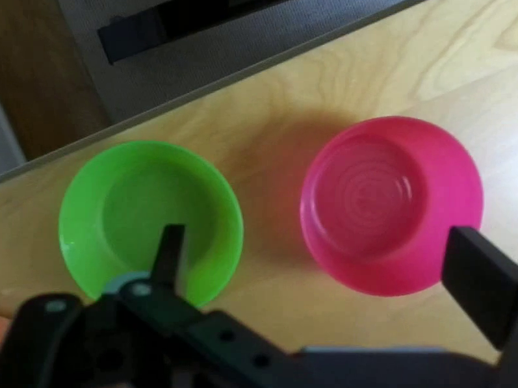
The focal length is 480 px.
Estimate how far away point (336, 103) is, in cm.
34.4
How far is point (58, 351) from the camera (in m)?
0.093
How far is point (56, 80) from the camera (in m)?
1.098
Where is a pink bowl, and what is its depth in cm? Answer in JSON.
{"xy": [370, 199], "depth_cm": 34.5}
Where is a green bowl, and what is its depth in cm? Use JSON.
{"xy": [150, 211], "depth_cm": 35.2}
